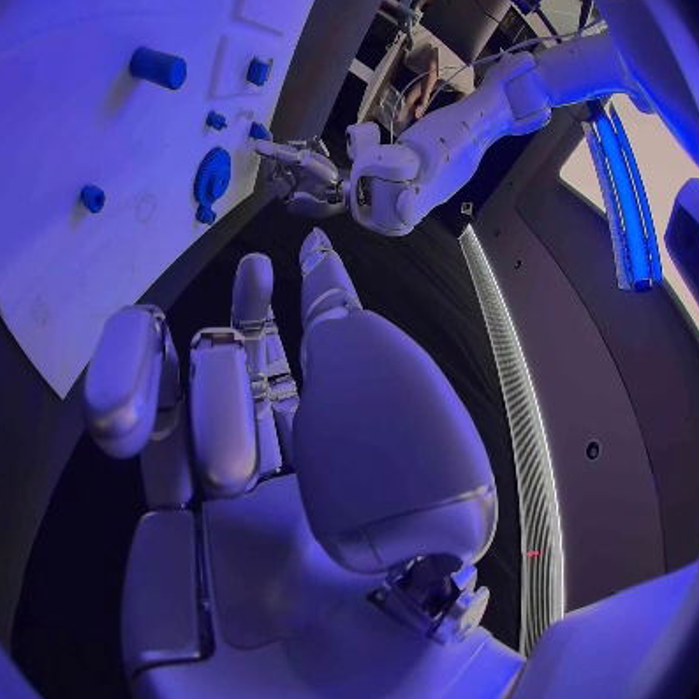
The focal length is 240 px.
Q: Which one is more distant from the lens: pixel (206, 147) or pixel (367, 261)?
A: pixel (367, 261)
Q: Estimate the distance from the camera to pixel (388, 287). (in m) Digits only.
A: 1.30
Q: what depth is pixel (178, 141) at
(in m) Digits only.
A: 0.14
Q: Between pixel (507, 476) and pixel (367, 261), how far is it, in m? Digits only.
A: 1.33
